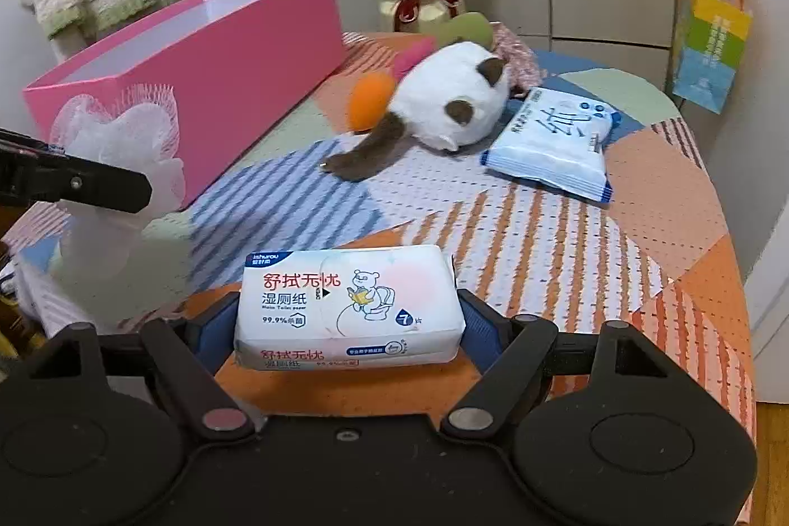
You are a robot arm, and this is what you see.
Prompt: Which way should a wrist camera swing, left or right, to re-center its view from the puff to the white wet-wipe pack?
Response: Right

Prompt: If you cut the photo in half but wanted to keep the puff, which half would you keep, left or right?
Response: Left

